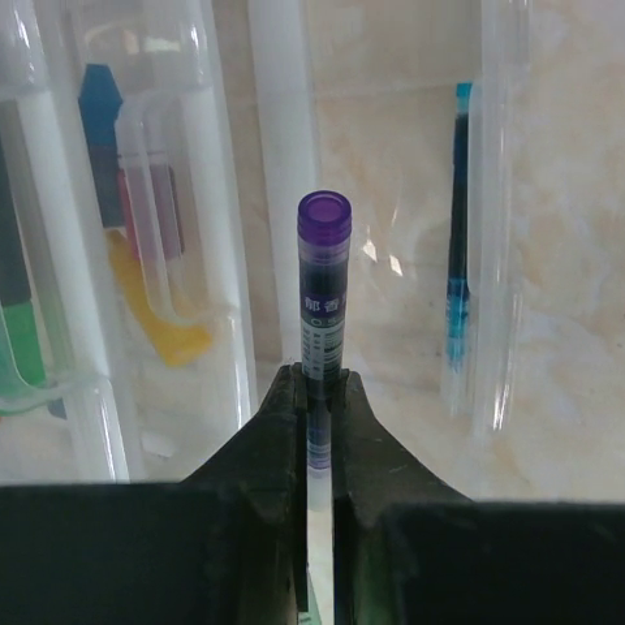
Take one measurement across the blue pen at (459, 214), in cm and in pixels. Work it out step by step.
True span: about 14.8 cm
Edges: (453, 413), (464, 84)
Span in the image = sqrt((464 - 453)^2 + (413 - 84)^2) = 329 px
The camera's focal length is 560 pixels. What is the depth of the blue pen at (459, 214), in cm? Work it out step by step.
Depth = focal length * true span / span in the image = 560 * 14.8 / 329 = 25.2 cm
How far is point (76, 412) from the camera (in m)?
0.181
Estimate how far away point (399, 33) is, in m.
0.229
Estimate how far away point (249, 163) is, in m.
0.285
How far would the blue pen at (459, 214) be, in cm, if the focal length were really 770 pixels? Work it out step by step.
Depth = focal length * true span / span in the image = 770 * 14.8 / 329 = 34.6 cm
